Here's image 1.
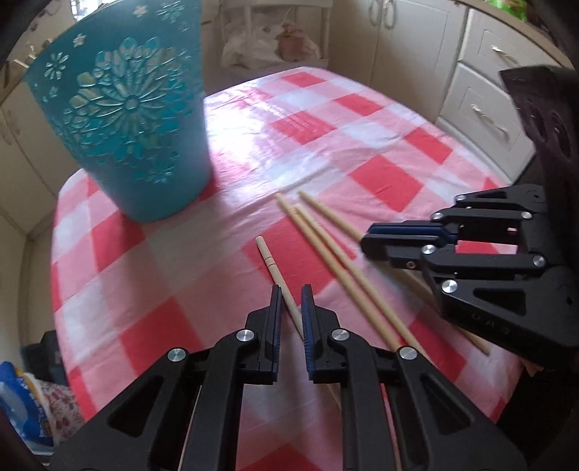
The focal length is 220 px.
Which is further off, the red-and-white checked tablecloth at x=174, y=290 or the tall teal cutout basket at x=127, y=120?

red-and-white checked tablecloth

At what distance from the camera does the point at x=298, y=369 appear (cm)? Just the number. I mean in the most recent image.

10.7

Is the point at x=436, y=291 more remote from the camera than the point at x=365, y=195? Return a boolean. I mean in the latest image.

False

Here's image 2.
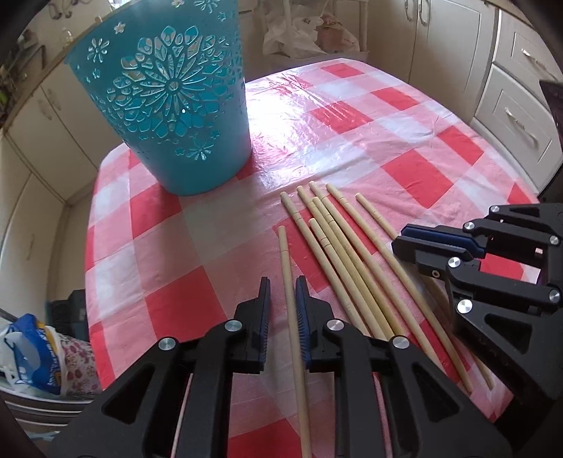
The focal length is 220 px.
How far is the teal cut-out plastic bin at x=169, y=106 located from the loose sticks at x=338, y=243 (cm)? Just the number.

13.9

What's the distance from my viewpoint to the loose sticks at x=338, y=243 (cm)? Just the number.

14.1

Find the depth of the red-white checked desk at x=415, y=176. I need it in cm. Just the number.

16.4

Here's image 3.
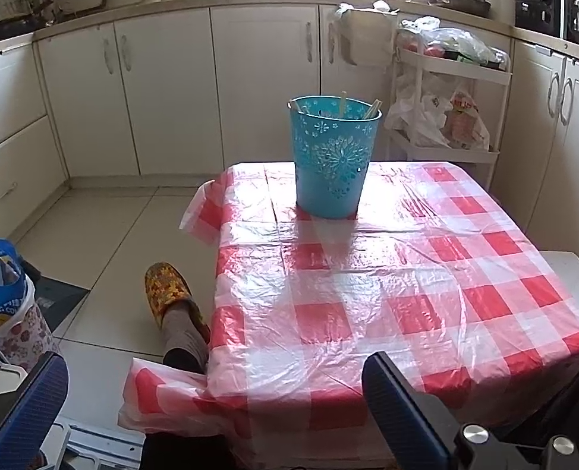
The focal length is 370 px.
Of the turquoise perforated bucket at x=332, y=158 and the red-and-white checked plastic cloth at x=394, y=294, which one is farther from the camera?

turquoise perforated bucket

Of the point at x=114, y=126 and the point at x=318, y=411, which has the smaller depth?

point at x=318, y=411

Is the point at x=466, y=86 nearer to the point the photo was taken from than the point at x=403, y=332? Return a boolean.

False

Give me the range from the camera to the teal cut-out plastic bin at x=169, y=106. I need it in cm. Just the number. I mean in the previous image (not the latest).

10.2

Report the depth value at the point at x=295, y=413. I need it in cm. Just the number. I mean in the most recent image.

30.4

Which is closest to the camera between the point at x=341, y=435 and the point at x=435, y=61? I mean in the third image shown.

point at x=341, y=435

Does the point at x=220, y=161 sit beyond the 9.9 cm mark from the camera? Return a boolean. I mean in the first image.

True

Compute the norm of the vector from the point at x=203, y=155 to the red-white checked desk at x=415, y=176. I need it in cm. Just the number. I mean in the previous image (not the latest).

17.9

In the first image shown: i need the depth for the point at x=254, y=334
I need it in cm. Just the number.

7.7

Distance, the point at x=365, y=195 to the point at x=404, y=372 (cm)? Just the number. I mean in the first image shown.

14.7

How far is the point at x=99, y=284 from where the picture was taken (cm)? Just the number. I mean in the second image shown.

14.2

